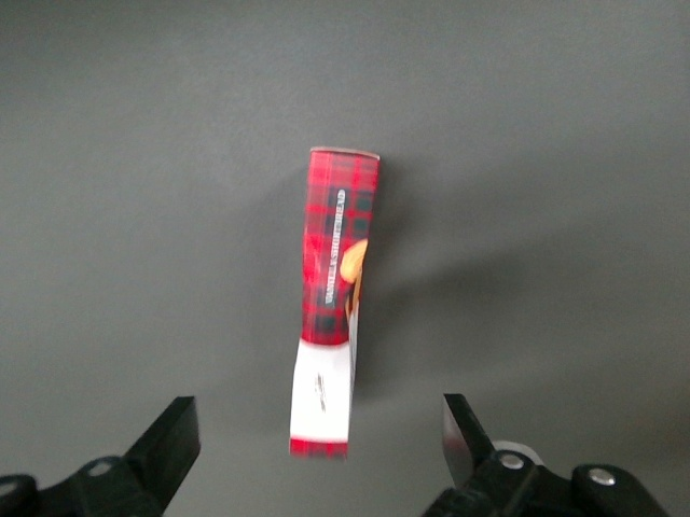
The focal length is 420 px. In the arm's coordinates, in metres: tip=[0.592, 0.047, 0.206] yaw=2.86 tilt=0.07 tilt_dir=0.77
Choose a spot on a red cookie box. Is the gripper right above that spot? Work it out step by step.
Red cookie box: pixel (337, 292)
Where the gripper would land: (332, 313)
Offset right in the image ≈ 0.003 m
Offset up in the image ≈ 0.013 m
Image right, in the arm's axes = (cos(yaw), sin(yaw)) = (cos(2.86), sin(2.86)) = (-0.961, 0.278)
Image up, in the arm's axes = (-sin(yaw), cos(yaw)) = (-0.278, -0.961)
Move = offset right * image right + offset up * image up = 0.003 * (-0.961, 0.278) + 0.013 * (-0.278, -0.961) = (-0.006, -0.012) m
Goal = tip + move = (0.592, 0.047) + (-0.006, -0.012) = (0.586, 0.035) m
Length of the move = sqrt((-0.006)^2 + (-0.012)^2) = 0.013 m
Lined up (within 0.02 m)? 0.013 < 0.02, so yes
